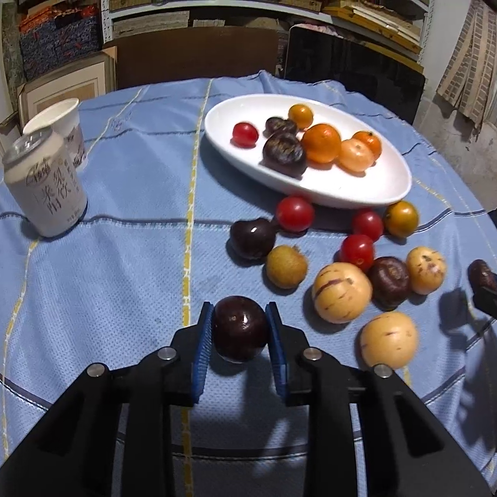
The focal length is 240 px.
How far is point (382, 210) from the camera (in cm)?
21.3
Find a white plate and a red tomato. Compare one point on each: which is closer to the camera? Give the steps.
White plate: at (385, 183), depth ≈ 23.4 cm
Red tomato: at (294, 211), depth ≈ 17.3 cm
Comparison: 17.3 < 23.4
Closer: red tomato
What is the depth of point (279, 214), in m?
0.178
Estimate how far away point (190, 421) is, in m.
0.108
